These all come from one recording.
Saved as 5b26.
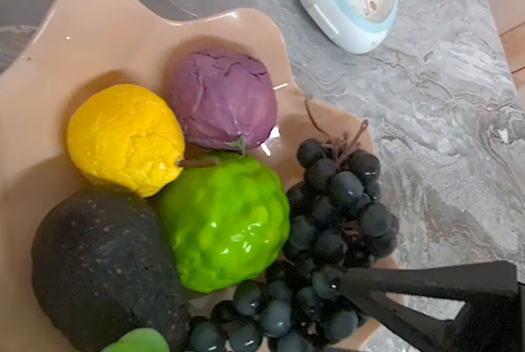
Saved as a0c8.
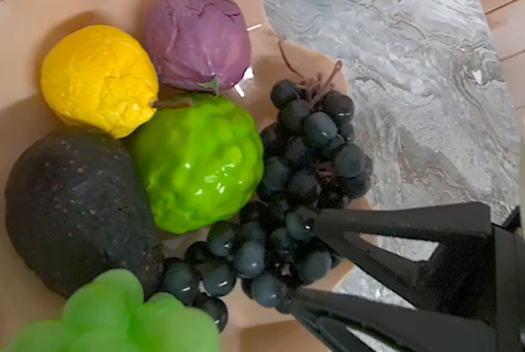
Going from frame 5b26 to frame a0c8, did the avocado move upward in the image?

yes

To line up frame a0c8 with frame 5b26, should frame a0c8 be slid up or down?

down

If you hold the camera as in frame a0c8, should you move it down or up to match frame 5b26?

up

